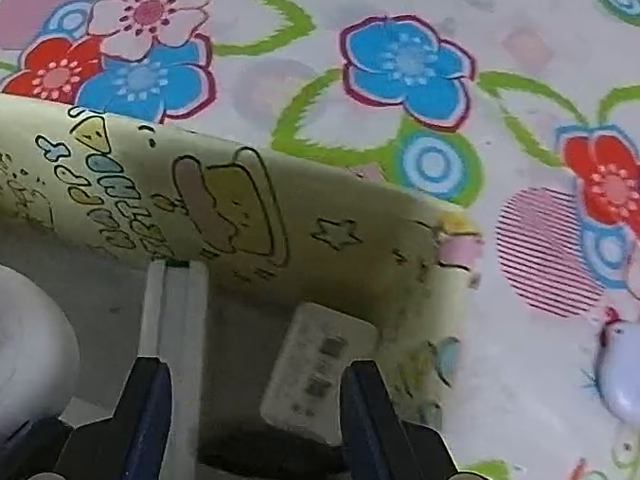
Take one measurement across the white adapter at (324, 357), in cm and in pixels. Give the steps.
Actual size: about 3.8 cm
Edges: (295, 435), (341, 313)
Size in the image = sqrt((341 - 295)^2 + (435 - 313)^2) = 130 px
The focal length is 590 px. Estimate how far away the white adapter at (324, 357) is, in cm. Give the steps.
Distance = focal length * actual size / size in the image = 590 * 3.8 / 130 = 17.2 cm
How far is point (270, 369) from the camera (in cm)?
20.7
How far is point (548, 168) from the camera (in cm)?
25.6
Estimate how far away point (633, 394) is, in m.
0.198
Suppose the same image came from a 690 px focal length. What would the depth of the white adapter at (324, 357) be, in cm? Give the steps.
Distance = focal length * actual size / size in the image = 690 * 3.8 / 130 = 20.2 cm
